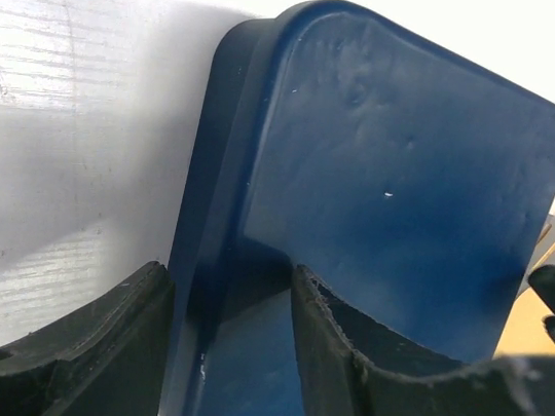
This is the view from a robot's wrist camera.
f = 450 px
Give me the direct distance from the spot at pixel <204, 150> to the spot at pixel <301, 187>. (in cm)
4.6
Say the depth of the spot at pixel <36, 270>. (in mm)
155
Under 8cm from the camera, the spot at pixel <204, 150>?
No.
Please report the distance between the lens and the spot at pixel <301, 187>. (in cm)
14.2
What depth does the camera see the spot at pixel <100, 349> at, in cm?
7.7
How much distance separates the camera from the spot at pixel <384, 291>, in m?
0.180
